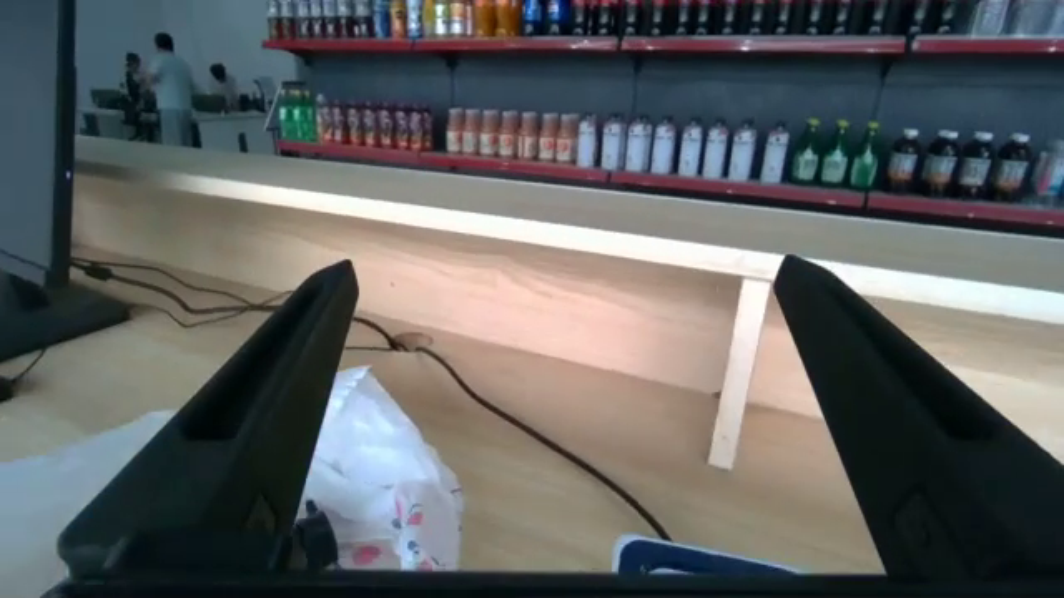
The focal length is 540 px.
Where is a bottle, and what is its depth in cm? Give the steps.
Position in the image: (976, 155)
Opposite edges: (971, 198), (980, 132)
Size in pixels = √((980 - 971)² + (198 - 132)²) = 67 px
True size ≈ 17.3 cm
Depth = focal length · true size / size in pixels = 540 · 17.3 / 67 = 139.4 cm
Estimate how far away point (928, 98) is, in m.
1.519
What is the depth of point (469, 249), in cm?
51.9
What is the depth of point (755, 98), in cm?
170.0
